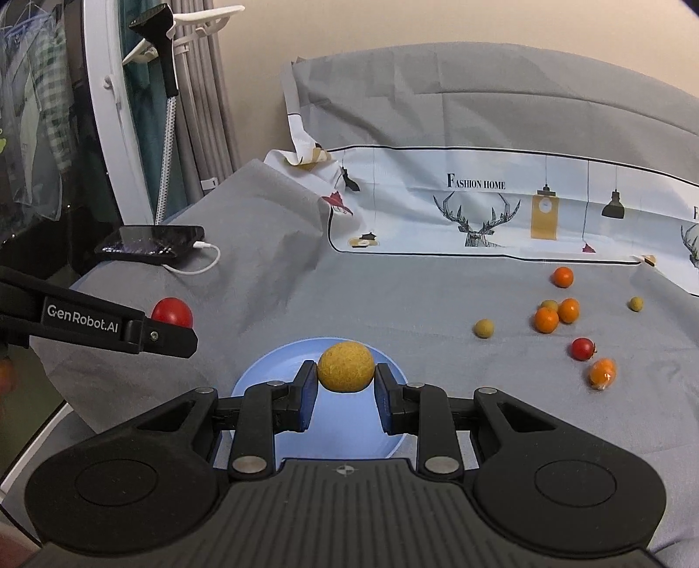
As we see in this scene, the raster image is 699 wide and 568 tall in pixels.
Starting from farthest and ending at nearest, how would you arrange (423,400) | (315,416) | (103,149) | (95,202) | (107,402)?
(95,202) > (103,149) > (315,416) > (107,402) > (423,400)

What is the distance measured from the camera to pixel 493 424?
0.07 metres

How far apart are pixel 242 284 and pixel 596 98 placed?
0.76 meters

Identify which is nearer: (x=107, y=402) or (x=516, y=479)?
(x=516, y=479)

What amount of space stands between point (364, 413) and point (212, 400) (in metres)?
0.28

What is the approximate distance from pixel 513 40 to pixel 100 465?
0.95 meters

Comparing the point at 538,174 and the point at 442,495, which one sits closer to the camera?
the point at 442,495

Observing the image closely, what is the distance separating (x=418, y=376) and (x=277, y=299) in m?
0.24

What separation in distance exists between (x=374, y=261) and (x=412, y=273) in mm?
83

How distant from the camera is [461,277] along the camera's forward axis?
54.6 cm

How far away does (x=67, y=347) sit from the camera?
0.24m

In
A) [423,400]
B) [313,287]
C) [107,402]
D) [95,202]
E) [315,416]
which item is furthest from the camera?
[95,202]

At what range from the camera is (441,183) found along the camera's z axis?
64.6cm

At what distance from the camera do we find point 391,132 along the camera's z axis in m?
0.64

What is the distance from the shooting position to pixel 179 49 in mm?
579

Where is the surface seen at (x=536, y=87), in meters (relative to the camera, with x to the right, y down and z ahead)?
(0.387, -0.420, 0.486)

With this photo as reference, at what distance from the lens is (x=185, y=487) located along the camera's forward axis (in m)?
0.05

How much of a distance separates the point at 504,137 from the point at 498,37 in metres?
0.32

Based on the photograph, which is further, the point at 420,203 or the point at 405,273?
the point at 420,203

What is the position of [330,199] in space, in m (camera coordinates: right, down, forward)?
(-0.032, -0.185, 0.627)

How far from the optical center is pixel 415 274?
56.6 centimetres

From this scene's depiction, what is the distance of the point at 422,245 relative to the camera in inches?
25.43

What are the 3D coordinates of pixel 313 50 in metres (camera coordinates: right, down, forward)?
(-0.097, -0.705, 0.754)
